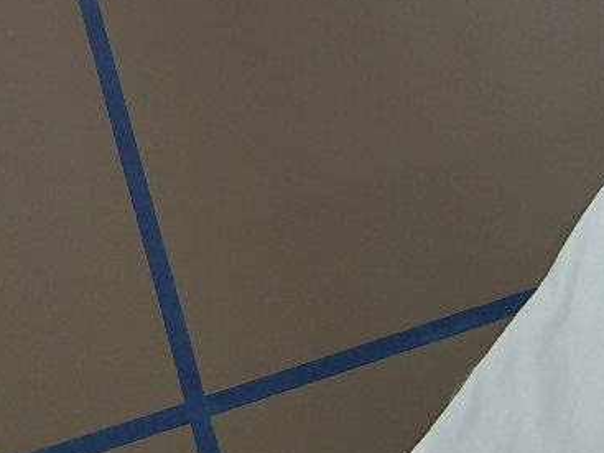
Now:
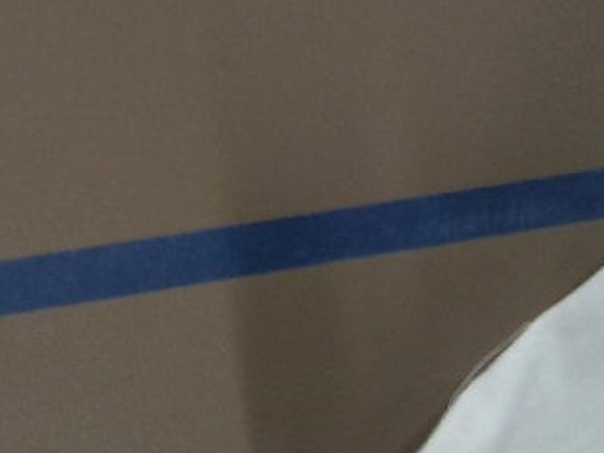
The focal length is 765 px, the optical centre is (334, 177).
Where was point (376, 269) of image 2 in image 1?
[408, 356]
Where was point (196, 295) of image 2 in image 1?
[342, 377]
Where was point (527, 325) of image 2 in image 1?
[473, 370]
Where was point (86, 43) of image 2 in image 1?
[289, 289]
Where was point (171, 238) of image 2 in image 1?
[329, 356]
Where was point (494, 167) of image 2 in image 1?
[446, 309]
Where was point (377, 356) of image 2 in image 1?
[416, 391]
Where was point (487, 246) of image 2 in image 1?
[450, 340]
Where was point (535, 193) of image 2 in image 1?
[464, 316]
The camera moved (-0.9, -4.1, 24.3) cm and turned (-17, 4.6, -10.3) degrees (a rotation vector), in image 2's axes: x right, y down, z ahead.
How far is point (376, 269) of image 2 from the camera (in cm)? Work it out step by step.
Match in image 1: (408, 356)
Lens distortion: small
Without the rotation = (408, 356) rotated by (17, -4.6, 10.3) degrees = (333, 131)
Disparity in y = 131 − 269 = -138 px
Pixels from centre = 131 − 177 = -46 px
Depth = (focal length × move down − pixels from centre × move ahead) / disparity = (765 × (-4.1) − (-46) × 24.3) / (-138) = (-3136.5 − (-1117.8)) / (-138) = -2018.7 / (-138) = 14.6 cm
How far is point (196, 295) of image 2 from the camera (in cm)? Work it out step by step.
Match in image 1: (342, 377)
Lens distortion: small
Without the rotation = (342, 377) rotated by (17, -4.6, 10.3) degrees = (266, 140)
Disparity in y = 140 − 295 = -155 px
Pixels from centre = 140 − 177 = -37 px
Depth = (focal length × move down − pixels from centre × move ahead) / disparity = (765 × (-4.1) − (-37) × 24.3) / (-155) = (-3136.5 − (-899.1)) / (-155) = -2237.4 / (-155) = 14.4 cm
